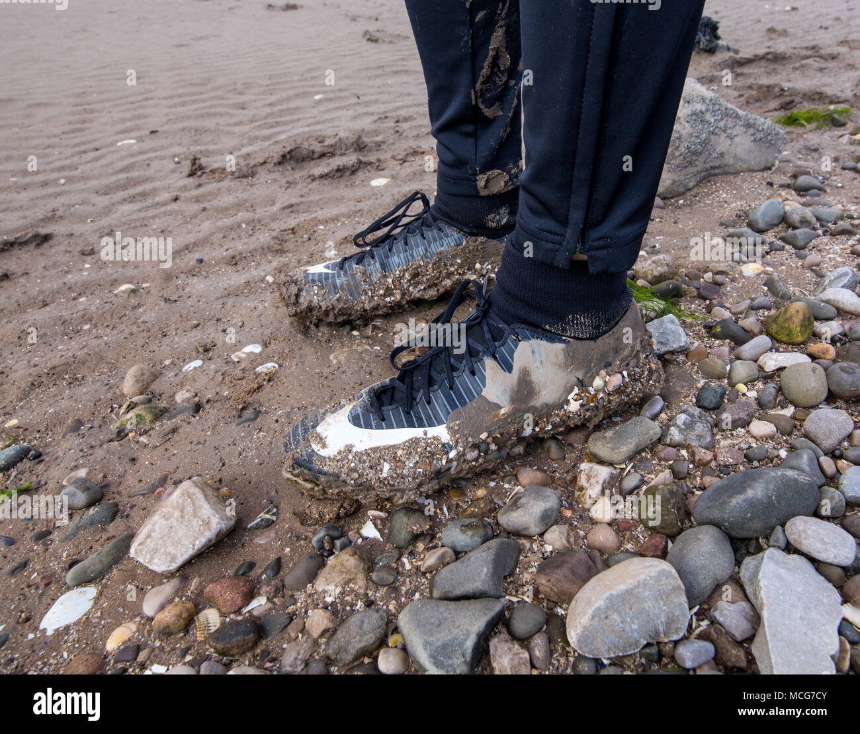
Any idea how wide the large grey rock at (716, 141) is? 5.7 inches
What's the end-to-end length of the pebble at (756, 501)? 3.1 inches
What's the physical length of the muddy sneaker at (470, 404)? 11.1 inches
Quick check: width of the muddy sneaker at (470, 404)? 4.5 inches
